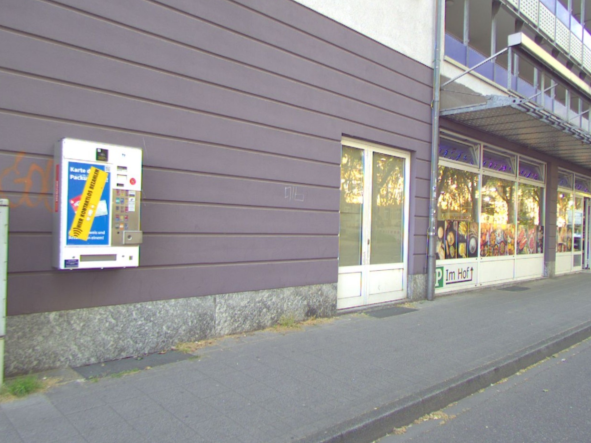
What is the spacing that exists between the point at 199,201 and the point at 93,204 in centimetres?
124

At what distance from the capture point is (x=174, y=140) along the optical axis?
4.72m

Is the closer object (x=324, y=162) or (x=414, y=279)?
(x=324, y=162)

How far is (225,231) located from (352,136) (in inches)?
105

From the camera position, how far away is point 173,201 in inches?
186

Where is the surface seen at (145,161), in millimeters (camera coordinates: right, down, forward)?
(-1439, -552, 4509)

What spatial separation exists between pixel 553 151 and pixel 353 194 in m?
7.95

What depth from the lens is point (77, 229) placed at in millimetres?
3795

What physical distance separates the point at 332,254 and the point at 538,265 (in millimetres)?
8207

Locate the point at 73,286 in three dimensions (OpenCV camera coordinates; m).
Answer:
(-1.92, 0.54, 4.04)

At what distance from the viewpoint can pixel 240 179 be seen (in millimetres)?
5341

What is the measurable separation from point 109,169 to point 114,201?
0.92 feet

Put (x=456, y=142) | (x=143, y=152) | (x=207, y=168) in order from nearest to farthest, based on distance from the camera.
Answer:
(x=143, y=152), (x=207, y=168), (x=456, y=142)

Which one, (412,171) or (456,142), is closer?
(412,171)

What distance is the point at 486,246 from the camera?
10.2 metres

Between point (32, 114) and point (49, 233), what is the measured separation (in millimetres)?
948

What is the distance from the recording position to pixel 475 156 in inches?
392

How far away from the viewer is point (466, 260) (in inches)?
374

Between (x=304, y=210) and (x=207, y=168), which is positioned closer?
(x=207, y=168)

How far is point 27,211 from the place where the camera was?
3.82 m

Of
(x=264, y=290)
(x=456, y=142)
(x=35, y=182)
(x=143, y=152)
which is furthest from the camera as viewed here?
(x=456, y=142)

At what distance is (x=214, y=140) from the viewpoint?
16.6ft

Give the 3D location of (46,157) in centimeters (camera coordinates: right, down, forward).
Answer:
(-208, -52, 390)
